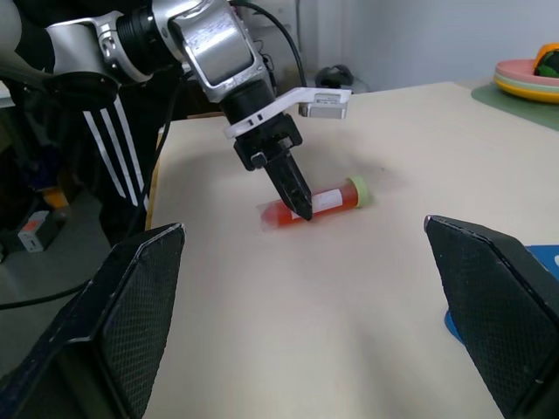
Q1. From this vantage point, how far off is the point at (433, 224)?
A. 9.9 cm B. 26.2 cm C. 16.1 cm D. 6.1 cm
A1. A

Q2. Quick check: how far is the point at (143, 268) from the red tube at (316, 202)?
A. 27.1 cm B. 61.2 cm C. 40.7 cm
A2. A

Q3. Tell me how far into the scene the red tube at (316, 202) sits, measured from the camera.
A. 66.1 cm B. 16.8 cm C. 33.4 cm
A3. C

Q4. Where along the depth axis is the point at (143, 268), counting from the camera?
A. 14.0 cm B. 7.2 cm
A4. B

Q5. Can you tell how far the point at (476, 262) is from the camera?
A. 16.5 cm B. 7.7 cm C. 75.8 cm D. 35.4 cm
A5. B

